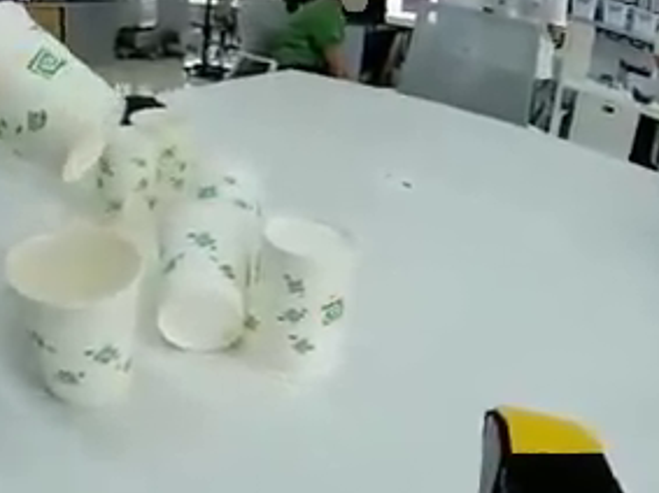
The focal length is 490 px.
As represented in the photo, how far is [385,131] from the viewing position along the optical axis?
33.51 inches

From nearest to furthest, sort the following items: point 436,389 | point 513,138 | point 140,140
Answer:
1. point 436,389
2. point 140,140
3. point 513,138

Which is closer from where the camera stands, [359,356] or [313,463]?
[313,463]

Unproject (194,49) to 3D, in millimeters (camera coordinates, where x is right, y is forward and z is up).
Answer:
(-1399, 4784, 2096)

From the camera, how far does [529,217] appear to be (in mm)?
604

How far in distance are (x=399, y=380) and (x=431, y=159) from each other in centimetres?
49.3

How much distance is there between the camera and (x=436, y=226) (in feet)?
1.76

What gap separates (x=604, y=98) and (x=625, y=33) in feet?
7.99

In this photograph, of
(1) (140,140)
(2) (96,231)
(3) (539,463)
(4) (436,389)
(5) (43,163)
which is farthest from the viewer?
(1) (140,140)

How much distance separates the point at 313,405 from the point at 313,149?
472mm

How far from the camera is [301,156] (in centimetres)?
66.5

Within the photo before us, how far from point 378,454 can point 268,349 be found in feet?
0.31

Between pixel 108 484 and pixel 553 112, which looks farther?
pixel 553 112

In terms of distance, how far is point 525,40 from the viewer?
146.2 centimetres

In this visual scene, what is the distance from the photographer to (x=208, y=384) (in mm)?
284

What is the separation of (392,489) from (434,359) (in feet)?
0.39

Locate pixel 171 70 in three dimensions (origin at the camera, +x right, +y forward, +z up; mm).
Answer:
(-1544, 4463, 1744)

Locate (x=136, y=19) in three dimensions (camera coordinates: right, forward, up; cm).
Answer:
(-197.0, 445.0, 237.8)

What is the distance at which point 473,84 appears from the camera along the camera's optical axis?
1.55m

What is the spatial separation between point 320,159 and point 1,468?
555mm

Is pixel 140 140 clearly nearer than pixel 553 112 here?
Yes

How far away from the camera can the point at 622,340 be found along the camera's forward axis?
38.7 cm

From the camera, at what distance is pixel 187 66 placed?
4665 millimetres
